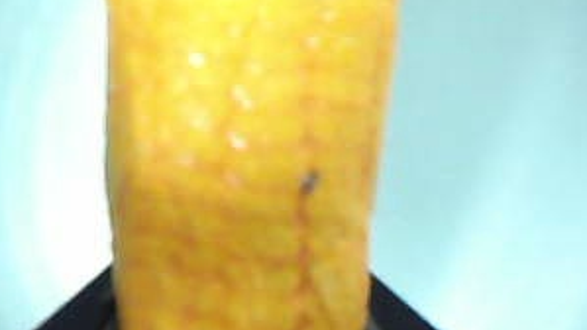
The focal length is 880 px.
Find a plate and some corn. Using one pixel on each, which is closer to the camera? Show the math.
Plate: pixel (574, 40), depth: about 21.8 cm
Corn: pixel (254, 175), depth: about 9.0 cm
Compare the depths: 9.0 < 21.8
Closer to the camera: corn
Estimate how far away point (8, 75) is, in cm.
20.6
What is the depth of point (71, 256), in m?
0.214
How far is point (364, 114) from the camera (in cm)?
9.6
